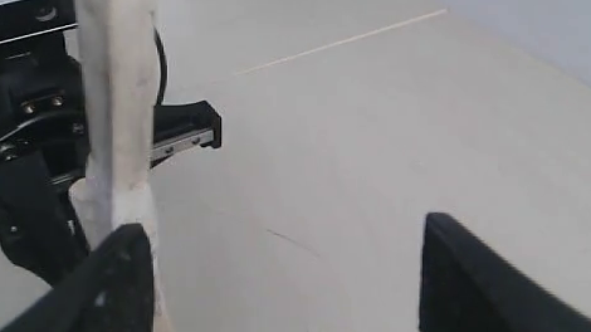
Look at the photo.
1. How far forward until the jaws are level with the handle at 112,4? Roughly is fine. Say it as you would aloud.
Thirteen millimetres
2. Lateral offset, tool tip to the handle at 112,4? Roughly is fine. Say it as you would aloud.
Thirty-one millimetres to the left
